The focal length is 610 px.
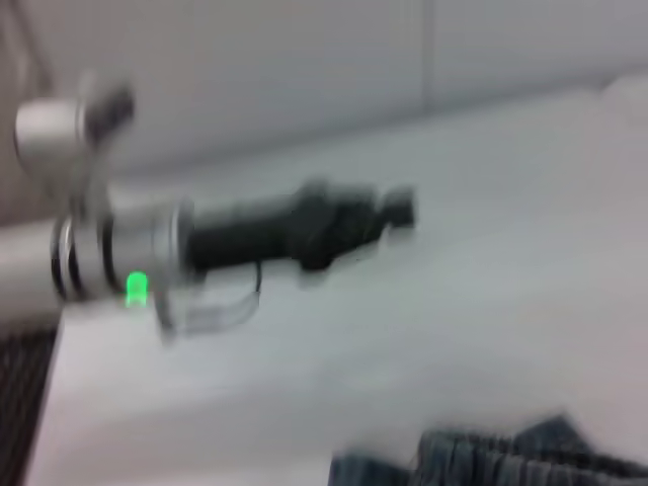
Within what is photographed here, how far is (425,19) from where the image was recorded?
64.7 cm

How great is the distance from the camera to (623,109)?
70.6 centimetres

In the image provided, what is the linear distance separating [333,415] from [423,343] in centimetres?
9.2

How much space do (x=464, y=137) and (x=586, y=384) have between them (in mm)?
375

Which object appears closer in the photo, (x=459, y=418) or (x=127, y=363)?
(x=459, y=418)

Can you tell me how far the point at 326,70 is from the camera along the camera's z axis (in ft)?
2.20

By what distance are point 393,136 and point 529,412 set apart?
0.42 m

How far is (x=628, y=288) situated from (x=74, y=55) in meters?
0.56

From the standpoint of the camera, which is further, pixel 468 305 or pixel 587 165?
pixel 587 165

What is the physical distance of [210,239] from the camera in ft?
1.17

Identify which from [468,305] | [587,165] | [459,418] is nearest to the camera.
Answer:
[459,418]

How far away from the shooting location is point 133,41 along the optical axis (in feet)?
2.05

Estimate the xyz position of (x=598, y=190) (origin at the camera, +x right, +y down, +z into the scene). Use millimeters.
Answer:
(256, -51, 592)

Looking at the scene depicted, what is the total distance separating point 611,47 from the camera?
0.69 meters

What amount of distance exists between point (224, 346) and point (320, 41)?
1.105 ft

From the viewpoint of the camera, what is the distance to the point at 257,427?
44.4 cm

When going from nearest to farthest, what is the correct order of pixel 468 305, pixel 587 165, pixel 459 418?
1. pixel 459 418
2. pixel 468 305
3. pixel 587 165

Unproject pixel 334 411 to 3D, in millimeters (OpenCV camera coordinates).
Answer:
(3, 120, 440)

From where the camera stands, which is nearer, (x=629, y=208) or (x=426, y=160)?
(x=629, y=208)

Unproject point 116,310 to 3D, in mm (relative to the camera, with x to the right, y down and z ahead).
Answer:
(-203, 63, 586)

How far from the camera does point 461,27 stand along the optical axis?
2.158 feet

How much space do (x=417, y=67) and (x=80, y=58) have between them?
35.3 cm

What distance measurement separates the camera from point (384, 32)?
0.65 meters
